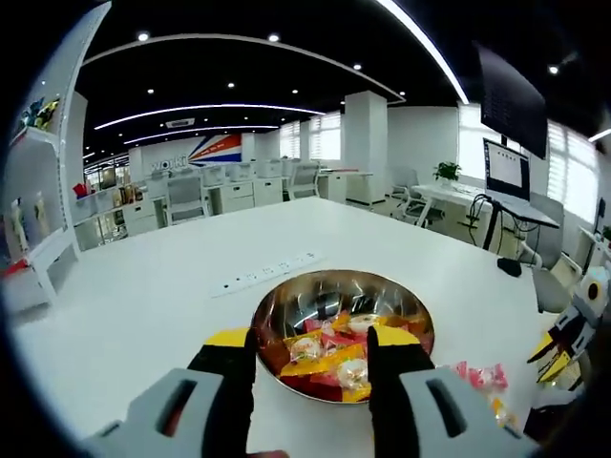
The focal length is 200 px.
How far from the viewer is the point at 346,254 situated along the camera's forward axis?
0.534 metres

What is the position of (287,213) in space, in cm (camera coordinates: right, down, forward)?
(-10.8, -8.6, 90.0)

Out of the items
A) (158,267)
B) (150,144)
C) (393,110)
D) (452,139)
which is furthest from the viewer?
(150,144)

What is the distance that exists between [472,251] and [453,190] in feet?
6.607

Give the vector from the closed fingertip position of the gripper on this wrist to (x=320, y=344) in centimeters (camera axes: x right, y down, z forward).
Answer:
(1.3, 8.3, 8.9)

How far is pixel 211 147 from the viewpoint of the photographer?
20.371ft

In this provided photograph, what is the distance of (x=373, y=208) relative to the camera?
3854 mm

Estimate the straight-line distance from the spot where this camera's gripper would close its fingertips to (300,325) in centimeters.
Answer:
12.8

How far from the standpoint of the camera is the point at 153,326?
249mm

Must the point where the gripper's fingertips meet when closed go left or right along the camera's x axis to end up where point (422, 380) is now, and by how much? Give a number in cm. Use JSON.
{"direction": "right", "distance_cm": 3.9}

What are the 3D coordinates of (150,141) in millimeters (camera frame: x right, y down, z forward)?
(-5783, -3253, 4919)

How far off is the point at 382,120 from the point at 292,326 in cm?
464.7

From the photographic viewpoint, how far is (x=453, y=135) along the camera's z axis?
3279 mm

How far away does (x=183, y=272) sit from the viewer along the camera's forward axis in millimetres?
426

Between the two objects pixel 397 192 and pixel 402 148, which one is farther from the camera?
pixel 402 148

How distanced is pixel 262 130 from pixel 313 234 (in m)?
6.575

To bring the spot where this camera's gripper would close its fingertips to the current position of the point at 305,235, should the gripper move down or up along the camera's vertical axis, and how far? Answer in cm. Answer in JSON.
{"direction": "up", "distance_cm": 4.2}

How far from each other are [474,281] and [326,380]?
0.436 meters

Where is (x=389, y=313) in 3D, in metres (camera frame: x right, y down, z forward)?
(0.104, 0.108, 0.239)

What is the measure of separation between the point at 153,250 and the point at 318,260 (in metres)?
0.555

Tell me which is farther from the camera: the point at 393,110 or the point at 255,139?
the point at 255,139

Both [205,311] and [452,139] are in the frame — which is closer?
[205,311]

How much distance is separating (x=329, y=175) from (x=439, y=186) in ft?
5.162

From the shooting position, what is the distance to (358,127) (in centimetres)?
379.2

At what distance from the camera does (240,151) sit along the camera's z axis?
622.3cm

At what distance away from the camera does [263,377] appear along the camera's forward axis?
0.205 meters

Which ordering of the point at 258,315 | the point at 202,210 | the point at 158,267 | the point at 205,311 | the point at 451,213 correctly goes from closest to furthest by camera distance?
the point at 258,315
the point at 205,311
the point at 158,267
the point at 202,210
the point at 451,213
